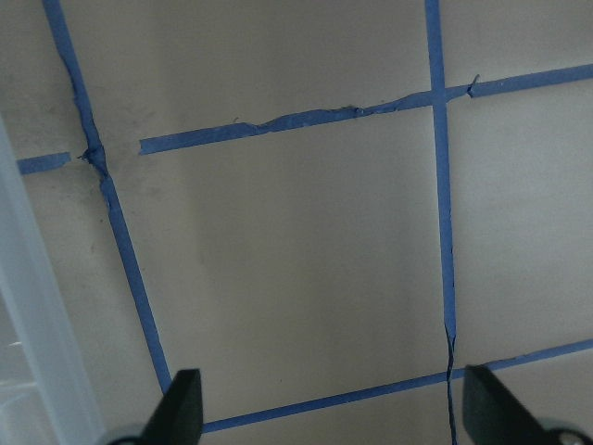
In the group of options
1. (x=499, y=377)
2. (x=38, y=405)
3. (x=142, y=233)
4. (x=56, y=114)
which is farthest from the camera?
(x=499, y=377)

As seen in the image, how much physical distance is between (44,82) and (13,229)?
4.09 inches

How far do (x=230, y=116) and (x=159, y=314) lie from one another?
16.0 centimetres

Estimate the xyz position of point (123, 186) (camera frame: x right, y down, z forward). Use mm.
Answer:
(-124, -23, 297)

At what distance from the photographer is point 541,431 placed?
109 millimetres

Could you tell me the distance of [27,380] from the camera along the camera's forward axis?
0.330 metres

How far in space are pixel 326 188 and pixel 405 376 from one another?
18.5cm

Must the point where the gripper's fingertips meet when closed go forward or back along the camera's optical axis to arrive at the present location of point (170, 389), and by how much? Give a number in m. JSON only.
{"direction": "back", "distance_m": 0.030}

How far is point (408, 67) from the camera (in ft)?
0.972

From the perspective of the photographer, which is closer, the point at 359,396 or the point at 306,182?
the point at 306,182

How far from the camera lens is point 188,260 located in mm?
318

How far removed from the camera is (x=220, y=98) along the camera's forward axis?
28.7 cm

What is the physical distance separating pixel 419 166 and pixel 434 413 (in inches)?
9.08

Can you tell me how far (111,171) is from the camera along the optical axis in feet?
0.961

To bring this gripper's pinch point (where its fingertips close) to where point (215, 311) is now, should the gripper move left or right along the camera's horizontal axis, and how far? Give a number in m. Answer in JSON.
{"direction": "left", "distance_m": 0.078}

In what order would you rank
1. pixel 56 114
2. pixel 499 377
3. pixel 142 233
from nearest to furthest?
pixel 56 114 < pixel 142 233 < pixel 499 377

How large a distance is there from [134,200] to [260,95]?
11.4 cm

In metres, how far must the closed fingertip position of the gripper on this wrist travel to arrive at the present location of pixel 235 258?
0.176

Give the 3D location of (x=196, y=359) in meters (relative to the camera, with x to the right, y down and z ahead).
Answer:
(-0.084, 0.112, 0.343)

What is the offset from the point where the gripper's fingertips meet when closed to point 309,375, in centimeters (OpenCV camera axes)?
(-0.5, 7.1, 20.2)

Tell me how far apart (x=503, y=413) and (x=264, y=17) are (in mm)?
256

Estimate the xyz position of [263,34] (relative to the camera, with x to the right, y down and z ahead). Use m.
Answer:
(-0.025, -0.120, 0.279)

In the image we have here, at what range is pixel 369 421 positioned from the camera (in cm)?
38.4

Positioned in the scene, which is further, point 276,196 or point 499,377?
point 499,377

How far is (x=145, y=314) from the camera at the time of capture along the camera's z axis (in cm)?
32.7

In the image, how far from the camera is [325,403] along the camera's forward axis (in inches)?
14.65

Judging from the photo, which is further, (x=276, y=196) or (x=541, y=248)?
(x=541, y=248)
